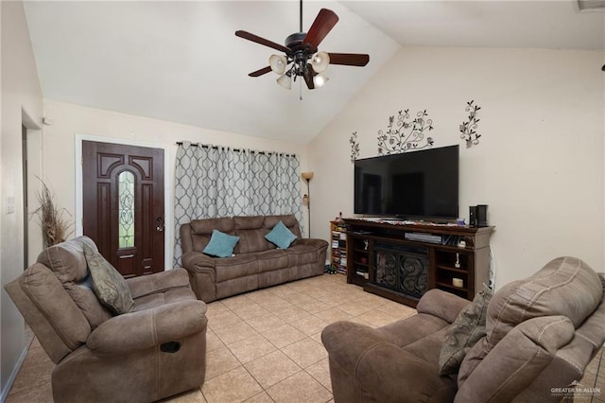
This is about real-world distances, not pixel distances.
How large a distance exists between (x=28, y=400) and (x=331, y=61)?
320 centimetres

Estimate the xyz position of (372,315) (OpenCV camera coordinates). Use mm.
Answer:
(777, 1257, 2959)

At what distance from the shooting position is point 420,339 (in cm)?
162

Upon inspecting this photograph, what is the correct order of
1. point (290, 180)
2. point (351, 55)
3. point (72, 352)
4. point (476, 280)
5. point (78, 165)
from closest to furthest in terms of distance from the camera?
point (72, 352), point (351, 55), point (476, 280), point (78, 165), point (290, 180)

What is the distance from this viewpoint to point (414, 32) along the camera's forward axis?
123 inches

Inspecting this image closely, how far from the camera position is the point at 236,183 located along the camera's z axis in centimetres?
455

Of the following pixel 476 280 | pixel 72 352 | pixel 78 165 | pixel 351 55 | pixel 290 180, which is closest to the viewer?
pixel 72 352

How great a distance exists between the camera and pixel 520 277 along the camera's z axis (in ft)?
9.25

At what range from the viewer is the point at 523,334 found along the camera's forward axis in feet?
2.62

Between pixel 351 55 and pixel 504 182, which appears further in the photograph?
pixel 504 182

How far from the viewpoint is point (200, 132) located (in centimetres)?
426

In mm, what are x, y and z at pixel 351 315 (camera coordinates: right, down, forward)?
(538, 1258, 2963)

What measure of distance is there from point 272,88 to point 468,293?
3549mm

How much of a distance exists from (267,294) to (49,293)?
2.48 m

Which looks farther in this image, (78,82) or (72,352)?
(78,82)

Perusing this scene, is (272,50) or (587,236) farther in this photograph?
(272,50)

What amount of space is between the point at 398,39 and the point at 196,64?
257 centimetres

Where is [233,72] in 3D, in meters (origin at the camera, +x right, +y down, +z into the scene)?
(-0.89, -1.66, 3.45)

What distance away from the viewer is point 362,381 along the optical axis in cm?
117

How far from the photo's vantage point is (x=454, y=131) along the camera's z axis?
10.7ft

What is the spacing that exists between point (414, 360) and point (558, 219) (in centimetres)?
245

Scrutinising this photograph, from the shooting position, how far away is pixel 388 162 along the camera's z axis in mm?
3689

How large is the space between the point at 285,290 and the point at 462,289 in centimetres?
216
